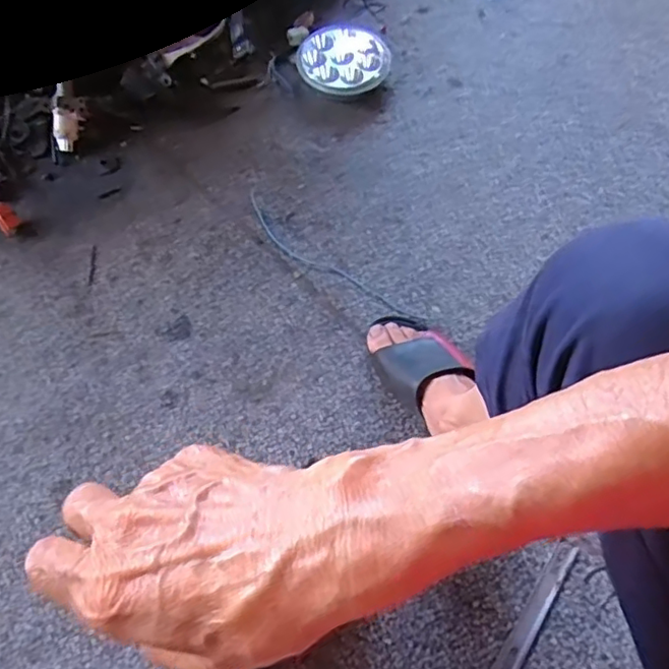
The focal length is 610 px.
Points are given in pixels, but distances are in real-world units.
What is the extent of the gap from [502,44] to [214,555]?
3.048 ft

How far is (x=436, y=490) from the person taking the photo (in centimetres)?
19.5

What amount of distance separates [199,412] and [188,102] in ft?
1.513

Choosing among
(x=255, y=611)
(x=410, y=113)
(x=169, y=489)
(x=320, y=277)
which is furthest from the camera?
(x=410, y=113)

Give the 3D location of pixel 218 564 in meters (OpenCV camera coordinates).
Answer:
(-0.039, 0.077, 0.202)

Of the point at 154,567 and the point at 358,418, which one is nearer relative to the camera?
the point at 154,567

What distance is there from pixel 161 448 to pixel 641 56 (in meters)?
0.862

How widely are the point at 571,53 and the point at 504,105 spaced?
5.72 inches

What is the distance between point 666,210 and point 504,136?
0.234 m

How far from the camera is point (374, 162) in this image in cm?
82.7

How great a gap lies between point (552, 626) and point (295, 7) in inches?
34.93

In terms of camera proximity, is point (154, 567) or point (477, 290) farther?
point (477, 290)

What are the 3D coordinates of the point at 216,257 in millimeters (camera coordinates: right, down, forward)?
(-150, -98, 770)

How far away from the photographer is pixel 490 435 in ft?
0.677

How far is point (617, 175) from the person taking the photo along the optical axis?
0.814m

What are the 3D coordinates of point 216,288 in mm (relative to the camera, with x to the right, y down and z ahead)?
(-147, -57, 753)

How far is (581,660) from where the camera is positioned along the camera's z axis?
58.6cm

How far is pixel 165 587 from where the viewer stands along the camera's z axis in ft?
0.666

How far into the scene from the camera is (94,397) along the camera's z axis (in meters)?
0.699

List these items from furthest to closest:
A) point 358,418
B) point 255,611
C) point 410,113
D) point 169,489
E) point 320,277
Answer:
point 410,113 → point 320,277 → point 358,418 → point 169,489 → point 255,611

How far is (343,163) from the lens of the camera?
828 mm

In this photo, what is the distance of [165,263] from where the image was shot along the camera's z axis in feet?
2.518

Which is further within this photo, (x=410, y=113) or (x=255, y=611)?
(x=410, y=113)
